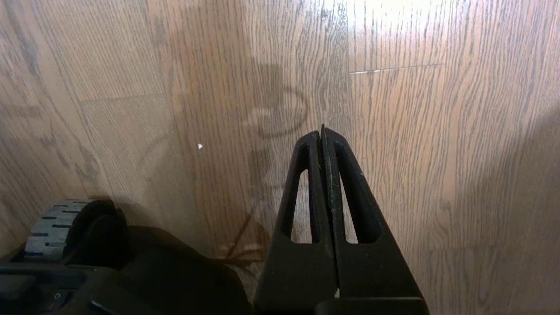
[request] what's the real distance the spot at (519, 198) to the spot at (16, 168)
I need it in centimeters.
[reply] About 79.1 cm.
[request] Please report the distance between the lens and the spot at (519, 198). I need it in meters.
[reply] About 0.497 m.
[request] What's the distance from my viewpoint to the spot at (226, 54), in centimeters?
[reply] About 42.1 cm.
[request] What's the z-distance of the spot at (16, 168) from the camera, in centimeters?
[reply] About 51.2 cm.
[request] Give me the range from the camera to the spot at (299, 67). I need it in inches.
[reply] About 16.7 in.
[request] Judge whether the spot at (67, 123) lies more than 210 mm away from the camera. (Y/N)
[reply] Y.
